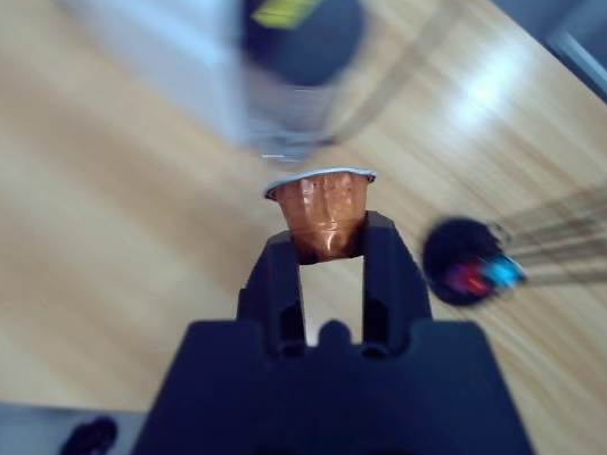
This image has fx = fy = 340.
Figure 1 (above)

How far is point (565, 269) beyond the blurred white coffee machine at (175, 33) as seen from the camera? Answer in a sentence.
It's 6.2 inches farther away.
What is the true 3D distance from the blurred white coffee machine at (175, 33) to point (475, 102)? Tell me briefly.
Looks like 14.7 inches.
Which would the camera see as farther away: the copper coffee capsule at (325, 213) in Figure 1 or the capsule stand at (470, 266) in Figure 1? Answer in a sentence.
It would be the capsule stand.
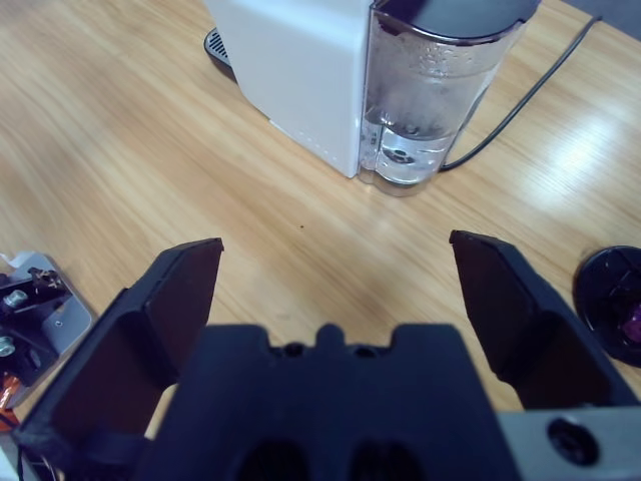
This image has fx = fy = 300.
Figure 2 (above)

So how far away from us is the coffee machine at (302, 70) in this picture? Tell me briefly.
Depth: 9.3 inches.
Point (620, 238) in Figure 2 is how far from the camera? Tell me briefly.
Roughly 11.2 inches.
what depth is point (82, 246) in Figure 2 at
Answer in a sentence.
Point (82, 246) in Figure 2 sits about 12.1 inches away.
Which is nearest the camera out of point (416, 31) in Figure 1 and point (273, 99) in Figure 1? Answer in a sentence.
The closer one is point (273, 99) in Figure 1.
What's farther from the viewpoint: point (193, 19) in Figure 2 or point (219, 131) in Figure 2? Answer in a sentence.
My answer is point (193, 19) in Figure 2.
